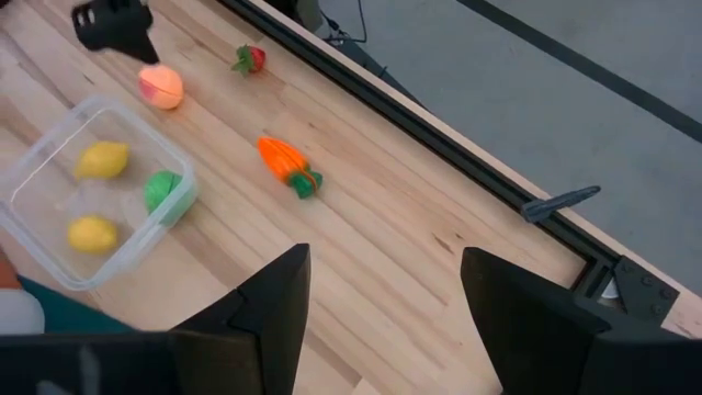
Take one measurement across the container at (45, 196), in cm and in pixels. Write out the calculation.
Physical size: about 17.6 cm
Edges: (32, 256), (157, 131)
Size in pixels = sqrt((157 - 32)^2 + (256 - 131)^2) = 177 px
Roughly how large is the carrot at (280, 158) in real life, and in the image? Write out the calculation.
Physical size: about 9.2 cm
Edges: (261, 138), (314, 192)
Size in pixels = sqrt((314 - 261)^2 + (192 - 138)^2) = 76 px
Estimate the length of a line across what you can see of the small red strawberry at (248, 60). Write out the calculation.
Physical size: about 3.6 cm
Edges: (244, 75), (253, 48)
Size in pixels = sqrt((253 - 244)^2 + (75 - 48)^2) = 28 px
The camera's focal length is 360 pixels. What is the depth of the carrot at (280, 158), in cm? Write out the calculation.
Distance from the camera = focal length * physical size / size in pixels = 360 * 9.2 / 76 = 43.6 cm
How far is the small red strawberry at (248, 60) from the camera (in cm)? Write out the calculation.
Distance from the camera = focal length * physical size / size in pixels = 360 * 3.6 / 28 = 46.3 cm
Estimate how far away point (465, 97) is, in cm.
136.0
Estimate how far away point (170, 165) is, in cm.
44.8
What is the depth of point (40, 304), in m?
0.403
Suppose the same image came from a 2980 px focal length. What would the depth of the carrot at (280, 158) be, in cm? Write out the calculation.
Distance from the camera = focal length * physical size / size in pixels = 2980 * 9.2 / 76 = 360.7 cm
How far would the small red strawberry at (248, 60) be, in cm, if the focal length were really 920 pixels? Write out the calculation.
Distance from the camera = focal length * physical size / size in pixels = 920 * 3.6 / 28 = 118.3 cm
